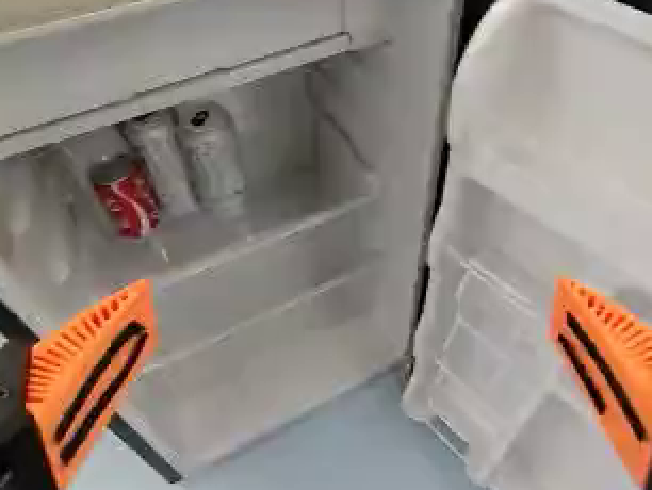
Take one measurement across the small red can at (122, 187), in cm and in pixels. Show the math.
Real size ≈ 10.3 cm
Endpoints: (111, 159), (142, 237)
Apparent size = sqrt((142 - 111)^2 + (237 - 159)^2) = 84 px
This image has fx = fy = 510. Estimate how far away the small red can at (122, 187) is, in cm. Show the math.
Distance = focal length * real size / apparent size = 510 * 10.3 / 84 = 62.5 cm
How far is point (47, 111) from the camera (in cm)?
41.2
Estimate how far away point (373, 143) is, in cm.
68.6
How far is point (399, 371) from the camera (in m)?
0.938
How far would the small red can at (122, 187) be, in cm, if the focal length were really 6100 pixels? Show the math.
Distance = focal length * real size / apparent size = 6100 * 10.3 / 84 = 748.0 cm
